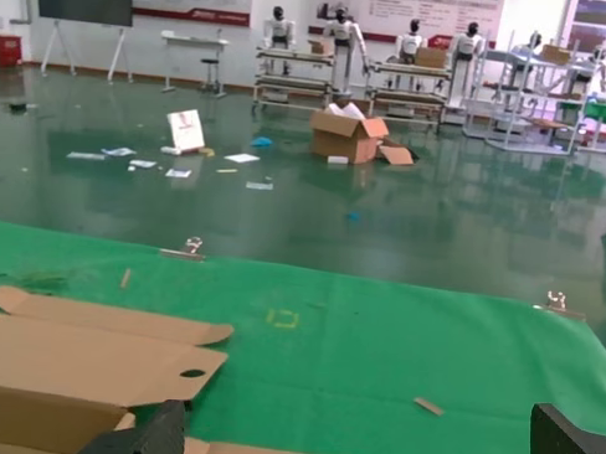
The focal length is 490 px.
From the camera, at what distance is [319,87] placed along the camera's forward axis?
19.443ft

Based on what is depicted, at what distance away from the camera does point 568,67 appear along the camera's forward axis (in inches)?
202.62

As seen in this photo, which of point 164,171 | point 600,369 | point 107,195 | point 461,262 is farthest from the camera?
point 164,171

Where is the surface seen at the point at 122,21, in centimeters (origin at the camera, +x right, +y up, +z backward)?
(-227.4, 259.3, -611.8)

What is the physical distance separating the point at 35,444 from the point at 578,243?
3355mm

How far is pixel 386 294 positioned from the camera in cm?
73.3

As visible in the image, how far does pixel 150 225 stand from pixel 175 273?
2111mm

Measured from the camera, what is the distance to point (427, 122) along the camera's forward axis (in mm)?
6034

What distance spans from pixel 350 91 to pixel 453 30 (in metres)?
1.399

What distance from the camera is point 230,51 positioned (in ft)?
19.966

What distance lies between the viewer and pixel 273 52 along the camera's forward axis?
5.868m

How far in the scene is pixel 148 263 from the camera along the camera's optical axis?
29.93 inches

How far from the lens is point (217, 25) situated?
19.633ft

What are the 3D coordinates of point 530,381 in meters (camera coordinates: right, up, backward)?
(0.268, -0.182, -0.563)

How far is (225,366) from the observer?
1.806 ft

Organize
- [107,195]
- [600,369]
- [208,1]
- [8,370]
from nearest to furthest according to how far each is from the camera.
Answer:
[8,370]
[600,369]
[107,195]
[208,1]

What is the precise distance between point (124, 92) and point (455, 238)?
4.812 meters

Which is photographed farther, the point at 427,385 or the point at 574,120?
the point at 574,120

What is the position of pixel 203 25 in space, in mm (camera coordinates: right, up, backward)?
(-1244, 2518, -6020)

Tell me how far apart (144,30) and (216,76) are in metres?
1.067

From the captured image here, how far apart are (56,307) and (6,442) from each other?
0.709 feet

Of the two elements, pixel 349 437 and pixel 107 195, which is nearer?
pixel 349 437

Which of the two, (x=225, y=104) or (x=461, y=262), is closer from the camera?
(x=461, y=262)
